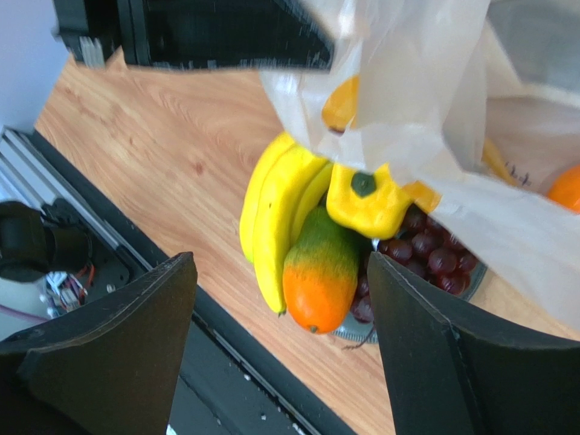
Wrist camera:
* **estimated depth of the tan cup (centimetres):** Not visible.
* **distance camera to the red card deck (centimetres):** Red card deck not visible.
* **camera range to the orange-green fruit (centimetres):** 31
